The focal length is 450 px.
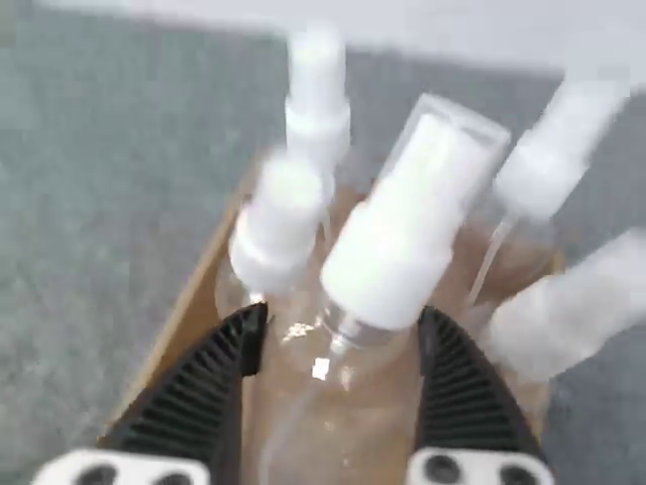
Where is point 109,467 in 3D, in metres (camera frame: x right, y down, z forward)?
(-0.035, 0.036, 0.072)

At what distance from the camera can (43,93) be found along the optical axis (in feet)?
1.28

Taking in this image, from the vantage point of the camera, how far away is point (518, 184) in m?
0.18

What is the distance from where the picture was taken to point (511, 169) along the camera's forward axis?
182mm

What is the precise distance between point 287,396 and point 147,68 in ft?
1.26

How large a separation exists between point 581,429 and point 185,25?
0.46 meters

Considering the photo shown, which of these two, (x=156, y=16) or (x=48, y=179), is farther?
(x=156, y=16)

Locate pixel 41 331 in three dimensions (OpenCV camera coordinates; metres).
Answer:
(-0.175, 0.054, 0.275)

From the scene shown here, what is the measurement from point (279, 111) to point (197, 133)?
71 mm

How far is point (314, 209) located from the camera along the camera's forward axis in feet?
0.40

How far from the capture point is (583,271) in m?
0.13

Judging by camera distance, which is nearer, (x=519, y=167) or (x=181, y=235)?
(x=519, y=167)

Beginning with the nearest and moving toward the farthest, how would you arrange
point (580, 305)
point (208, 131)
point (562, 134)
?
point (580, 305), point (562, 134), point (208, 131)

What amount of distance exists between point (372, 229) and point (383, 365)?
0.04 meters

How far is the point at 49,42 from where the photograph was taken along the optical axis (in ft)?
1.40

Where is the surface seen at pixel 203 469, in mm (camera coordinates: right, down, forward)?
(-21, 37, 76)

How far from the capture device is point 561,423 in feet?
0.86

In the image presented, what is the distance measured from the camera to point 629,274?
0.12 meters

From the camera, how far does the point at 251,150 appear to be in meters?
0.37

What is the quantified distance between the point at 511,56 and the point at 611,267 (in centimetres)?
31.5

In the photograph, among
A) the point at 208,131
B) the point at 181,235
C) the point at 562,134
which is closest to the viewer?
the point at 562,134

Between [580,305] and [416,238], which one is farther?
[580,305]

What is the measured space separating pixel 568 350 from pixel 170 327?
16.6cm
